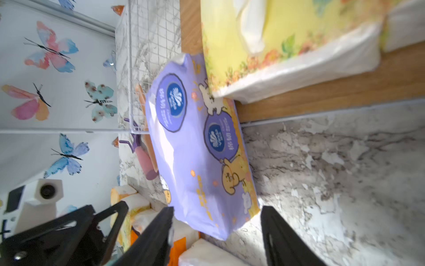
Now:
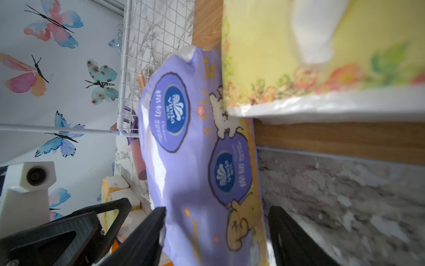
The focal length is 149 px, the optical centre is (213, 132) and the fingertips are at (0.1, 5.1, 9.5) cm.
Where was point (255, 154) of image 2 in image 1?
[239, 127]
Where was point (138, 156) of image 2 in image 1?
[144, 159]
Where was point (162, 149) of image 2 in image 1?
[169, 131]
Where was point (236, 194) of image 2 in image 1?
[226, 154]
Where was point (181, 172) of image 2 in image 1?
[185, 144]
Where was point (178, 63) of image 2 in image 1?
[174, 65]
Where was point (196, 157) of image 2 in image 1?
[194, 127]
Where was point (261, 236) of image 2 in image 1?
[251, 188]
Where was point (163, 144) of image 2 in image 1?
[169, 127]
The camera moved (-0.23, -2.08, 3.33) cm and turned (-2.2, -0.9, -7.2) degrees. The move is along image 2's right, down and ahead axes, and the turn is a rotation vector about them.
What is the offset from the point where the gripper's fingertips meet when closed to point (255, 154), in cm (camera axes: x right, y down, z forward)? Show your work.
Match in image 1: (239, 127)
Lens distortion: small
Corrected for the turn = (239, 127) rotated by (2.2, 0.9, 7.2) degrees = (242, 125)
Shift in y = 125 − 154 = -29 px
Pixels from centre = 125 − 132 = -7 px
Depth = (focal length × move down − pixels from centre × move ahead) / shift = (149 × (-2.08) − (-7) × 3.33) / (-29) = (-309.92 − (-23.31)) / (-29) = -286.61 / (-29) = 9.9 cm
Right of the camera = (x − centre x) × depth / focal length = (255 − 213) × 9.9 / 149 = 2.8 cm
Down from the camera = (y − centre y) × depth / focal length = (154 − 132) × 9.9 / 149 = 1.5 cm
Offset = (right, down, depth) − fingertips = (2.8, 1.5, 9.9) − (0.1, 5.1, 9.5) = (2.7, -3.6, 0.4) cm
Between the fingers? no
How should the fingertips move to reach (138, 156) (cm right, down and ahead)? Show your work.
Match in image 1: (144, 159)
Lens distortion: small
Corrected for the turn = (144, 159) rotated by (2.2, 0.9, 7.2) degrees = (145, 144)
Shift in y = 144 − 156 = -12 px
Pixels from centre = 144 − 132 = 12 px
Depth = (focal length × move down − pixels from centre × move ahead) / shift = (149 × (-2.08) − 12 × 3.33) / (-12) = (-309.92 − 39.96) / (-12) = -349.88 / (-12) = 29.2 cm
Right of the camera ≈ -14.8 cm
Down from the camera ≈ 4.5 cm
Offset = (right, down, depth) − fingertips = (-14.8, 4.5, 29.2) − (0.1, 5.1, 9.5) = (-14.9, -0.6, 19.7) cm
Between the fingers? no
